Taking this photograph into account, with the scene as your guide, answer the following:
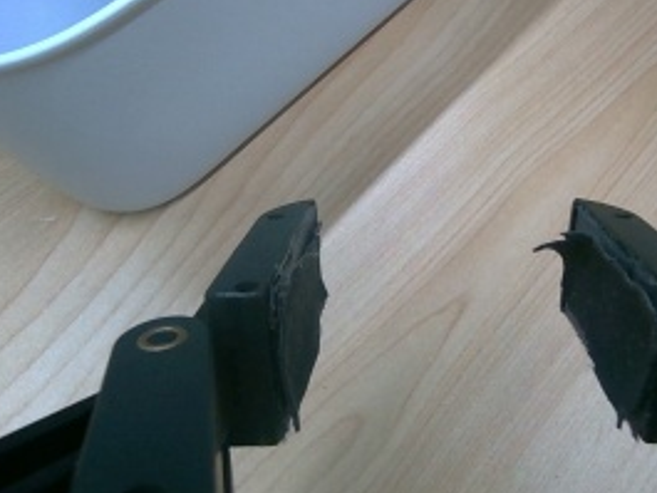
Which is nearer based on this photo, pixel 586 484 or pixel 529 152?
pixel 586 484

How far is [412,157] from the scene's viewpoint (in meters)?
0.192

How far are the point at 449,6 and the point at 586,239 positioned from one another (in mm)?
175

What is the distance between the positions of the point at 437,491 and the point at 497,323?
0.053 m

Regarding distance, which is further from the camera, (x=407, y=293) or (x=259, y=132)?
(x=259, y=132)

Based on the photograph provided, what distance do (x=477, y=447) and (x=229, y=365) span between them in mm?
113

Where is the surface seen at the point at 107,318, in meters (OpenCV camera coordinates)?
(-0.068, 0.023, 0.181)

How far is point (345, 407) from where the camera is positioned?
0.528ft

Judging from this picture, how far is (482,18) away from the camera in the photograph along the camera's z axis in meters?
0.213

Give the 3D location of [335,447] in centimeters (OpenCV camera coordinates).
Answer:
(0.3, 5.8, 15.7)

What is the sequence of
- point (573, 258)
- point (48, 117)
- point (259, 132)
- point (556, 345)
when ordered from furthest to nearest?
point (259, 132)
point (556, 345)
point (48, 117)
point (573, 258)

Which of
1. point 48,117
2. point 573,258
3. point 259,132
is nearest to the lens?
point 573,258

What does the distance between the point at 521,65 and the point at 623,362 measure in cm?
16.9

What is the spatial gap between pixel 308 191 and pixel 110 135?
65 mm

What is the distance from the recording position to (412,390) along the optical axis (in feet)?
0.527

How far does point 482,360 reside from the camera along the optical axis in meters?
0.161

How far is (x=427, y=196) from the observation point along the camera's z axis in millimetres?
185

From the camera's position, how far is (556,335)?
0.530ft

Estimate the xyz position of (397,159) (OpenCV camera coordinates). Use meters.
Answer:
(0.025, -0.031, 0.192)

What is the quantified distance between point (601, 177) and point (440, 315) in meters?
0.079

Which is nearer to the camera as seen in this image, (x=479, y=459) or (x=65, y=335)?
(x=479, y=459)

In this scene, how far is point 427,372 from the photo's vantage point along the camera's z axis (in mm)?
162

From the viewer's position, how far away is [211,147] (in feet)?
0.597
